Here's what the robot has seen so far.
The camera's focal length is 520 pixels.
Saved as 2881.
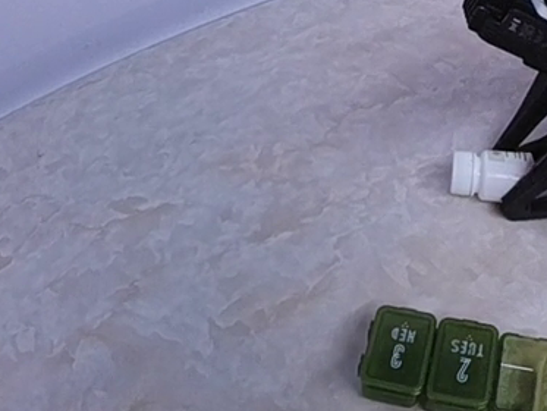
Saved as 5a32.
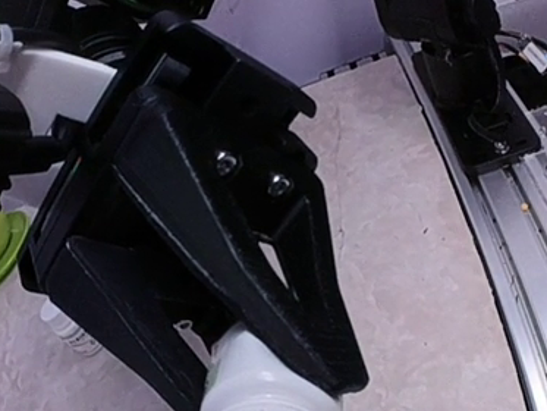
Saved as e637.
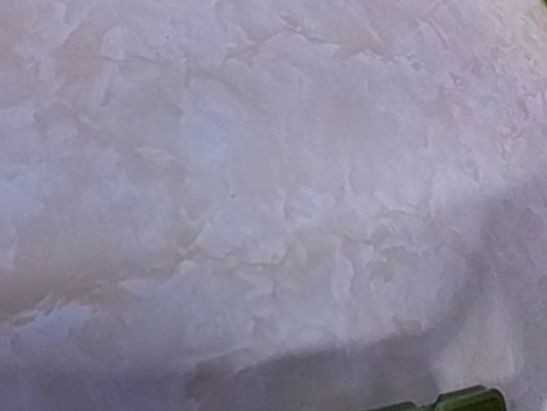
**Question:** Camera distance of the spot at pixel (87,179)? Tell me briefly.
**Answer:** Approximately 11.6 cm.

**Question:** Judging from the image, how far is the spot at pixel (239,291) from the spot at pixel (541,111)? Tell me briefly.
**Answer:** approx 23.4 cm

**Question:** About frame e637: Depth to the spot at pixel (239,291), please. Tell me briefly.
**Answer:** 12.6 cm, roughly.

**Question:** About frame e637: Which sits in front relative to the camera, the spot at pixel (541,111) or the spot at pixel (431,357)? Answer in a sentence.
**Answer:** The spot at pixel (431,357) is closer.

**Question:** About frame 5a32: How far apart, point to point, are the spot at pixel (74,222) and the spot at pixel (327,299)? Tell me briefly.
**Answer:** Around 7.1 cm, point to point.

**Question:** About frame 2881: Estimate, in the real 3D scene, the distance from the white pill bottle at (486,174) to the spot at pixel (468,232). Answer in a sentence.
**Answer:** My estimate is 3.5 cm.

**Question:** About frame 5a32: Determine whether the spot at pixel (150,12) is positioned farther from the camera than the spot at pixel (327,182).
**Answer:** No.

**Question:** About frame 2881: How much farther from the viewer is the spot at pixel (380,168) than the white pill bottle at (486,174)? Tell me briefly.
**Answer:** Around 4.4 cm, I think.

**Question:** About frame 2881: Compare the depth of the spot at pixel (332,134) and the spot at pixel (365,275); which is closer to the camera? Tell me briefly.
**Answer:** Should be the spot at pixel (365,275).

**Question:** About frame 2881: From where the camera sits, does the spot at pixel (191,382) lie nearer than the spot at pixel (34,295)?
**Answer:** Yes.

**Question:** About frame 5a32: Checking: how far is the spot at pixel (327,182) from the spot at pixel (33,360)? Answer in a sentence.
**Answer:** That's roughly 33.8 cm.

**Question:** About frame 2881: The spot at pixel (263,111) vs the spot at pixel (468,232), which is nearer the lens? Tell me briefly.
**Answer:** The spot at pixel (468,232), it seems.

